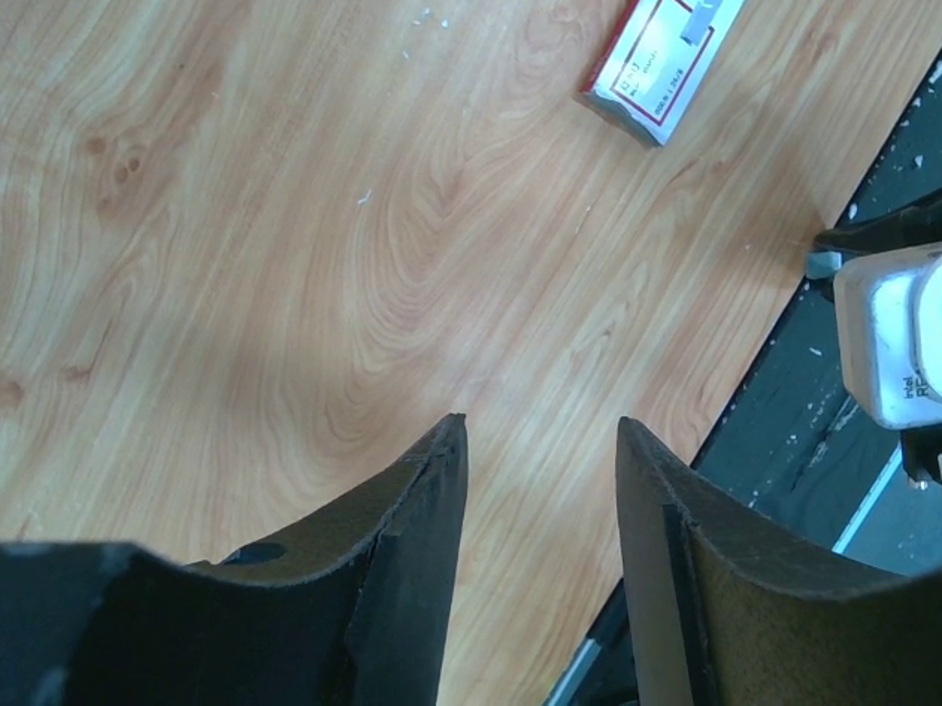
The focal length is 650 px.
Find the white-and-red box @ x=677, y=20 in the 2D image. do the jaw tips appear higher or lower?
lower

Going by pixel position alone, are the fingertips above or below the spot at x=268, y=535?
above

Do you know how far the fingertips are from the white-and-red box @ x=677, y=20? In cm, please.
18.1

